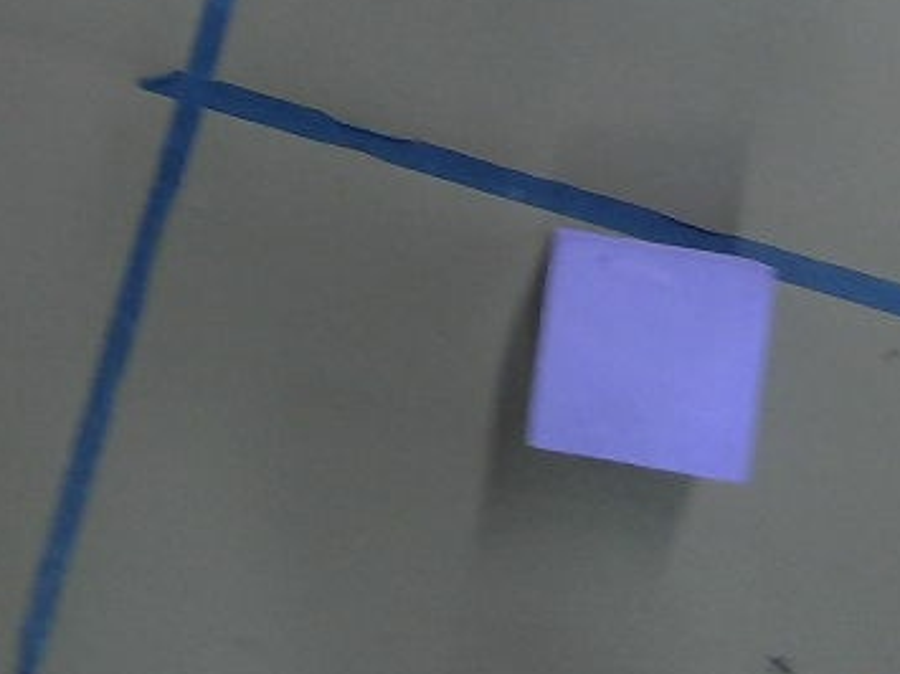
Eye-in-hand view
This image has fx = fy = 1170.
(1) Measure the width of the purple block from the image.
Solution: For the purple block, the width is 61 mm.
